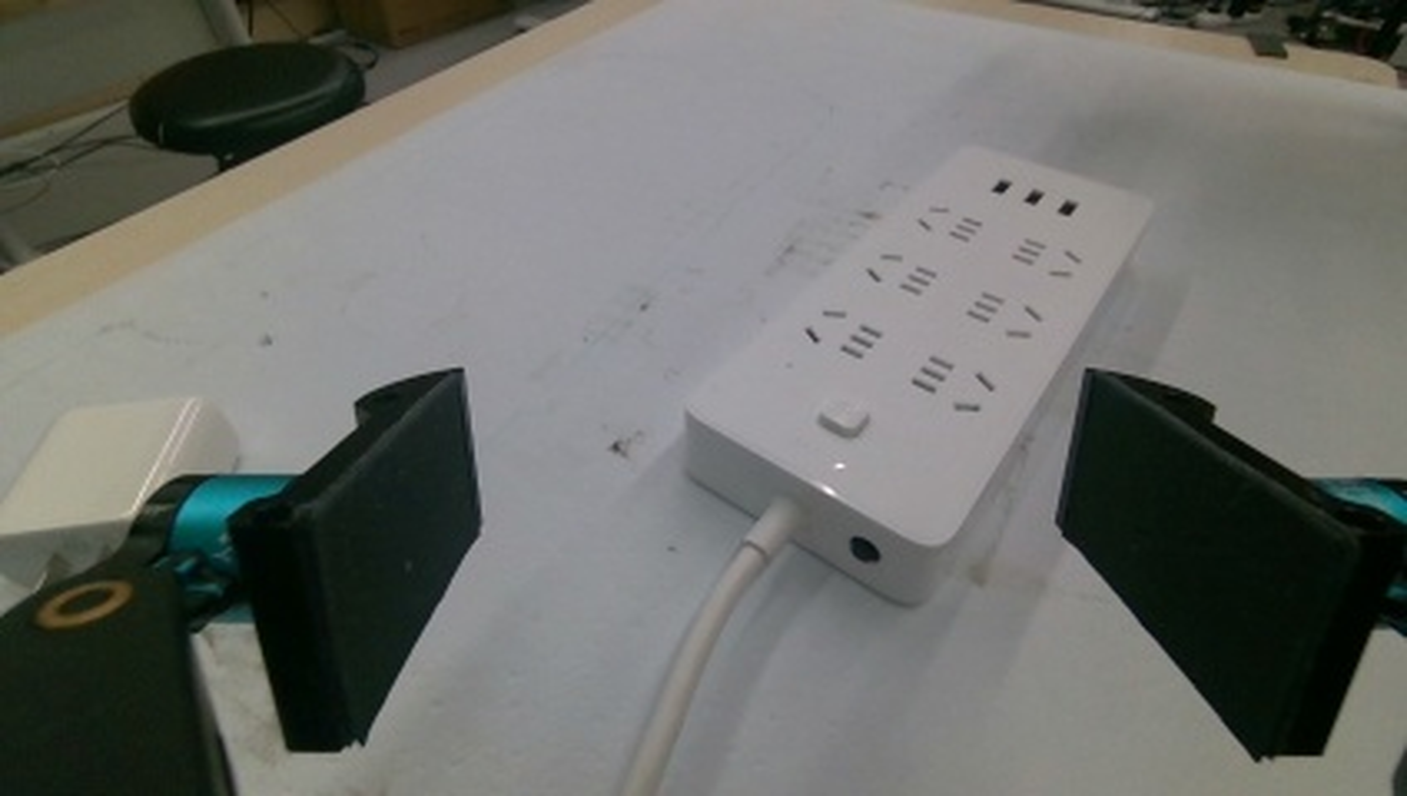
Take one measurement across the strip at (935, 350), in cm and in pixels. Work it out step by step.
Real size ≈ 8.7 cm
Edges: (823, 276), (1039, 419)
Apparent size = √((1039 - 823)² + (419 - 276)²) = 259 px
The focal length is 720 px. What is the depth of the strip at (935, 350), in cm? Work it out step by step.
Depth = focal length · real size / apparent size = 720 · 8.7 / 259 = 24.2 cm
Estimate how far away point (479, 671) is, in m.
0.19
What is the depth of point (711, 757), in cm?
17.3
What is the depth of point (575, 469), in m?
0.23
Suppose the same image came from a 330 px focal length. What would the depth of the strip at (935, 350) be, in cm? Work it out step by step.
Depth = focal length · real size / apparent size = 330 · 8.7 / 259 = 11.1 cm
